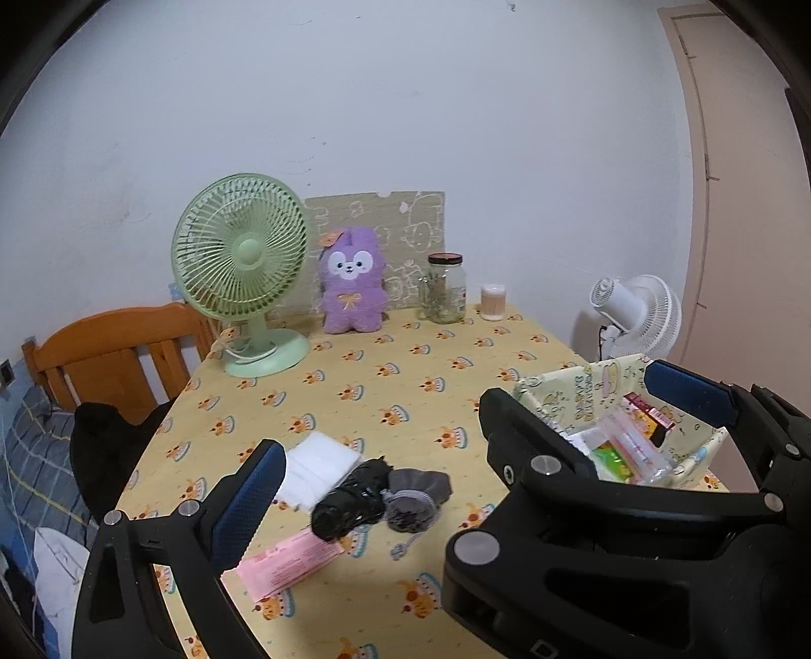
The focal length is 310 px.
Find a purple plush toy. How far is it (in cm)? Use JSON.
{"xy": [350, 266], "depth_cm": 59.1}
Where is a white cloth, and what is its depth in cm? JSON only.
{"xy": [319, 463], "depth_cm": 28.1}
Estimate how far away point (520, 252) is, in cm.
73.7
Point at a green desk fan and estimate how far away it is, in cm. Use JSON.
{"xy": [241, 236], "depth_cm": 35.1}
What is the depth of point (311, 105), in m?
0.487
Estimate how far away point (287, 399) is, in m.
0.422
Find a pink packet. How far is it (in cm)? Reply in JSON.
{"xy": [266, 573], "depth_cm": 18.5}
